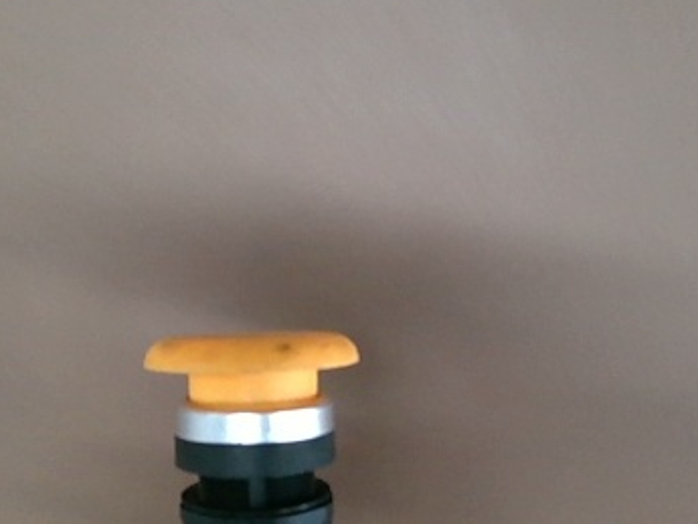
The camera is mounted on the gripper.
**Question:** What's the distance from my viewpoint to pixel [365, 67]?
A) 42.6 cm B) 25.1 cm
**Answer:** B) 25.1 cm

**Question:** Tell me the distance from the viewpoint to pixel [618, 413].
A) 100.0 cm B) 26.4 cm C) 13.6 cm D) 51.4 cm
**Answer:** B) 26.4 cm

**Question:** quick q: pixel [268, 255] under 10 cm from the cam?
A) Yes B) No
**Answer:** B) No

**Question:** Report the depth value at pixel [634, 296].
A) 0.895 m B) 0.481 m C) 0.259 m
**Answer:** C) 0.259 m

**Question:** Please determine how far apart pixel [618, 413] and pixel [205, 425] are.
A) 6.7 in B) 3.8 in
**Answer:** A) 6.7 in

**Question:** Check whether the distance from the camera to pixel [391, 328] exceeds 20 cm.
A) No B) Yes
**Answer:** B) Yes

